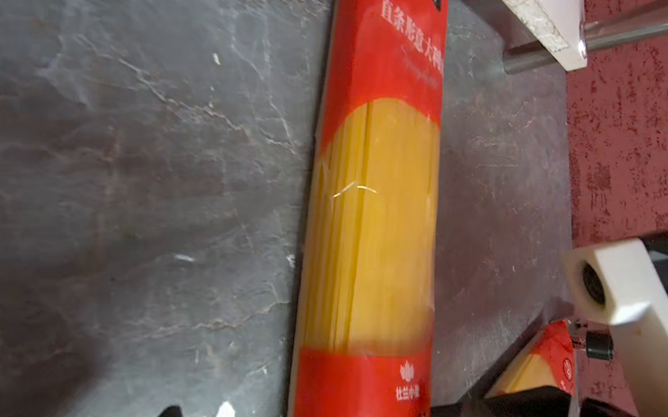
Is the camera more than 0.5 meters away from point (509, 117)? No.
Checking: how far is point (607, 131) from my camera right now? 61.7 centimeters.
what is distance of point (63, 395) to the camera 9.9 centimeters.
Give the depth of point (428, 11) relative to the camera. 19.9 centimeters.
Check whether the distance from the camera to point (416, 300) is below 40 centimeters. Yes.
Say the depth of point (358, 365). 14.5 centimeters.
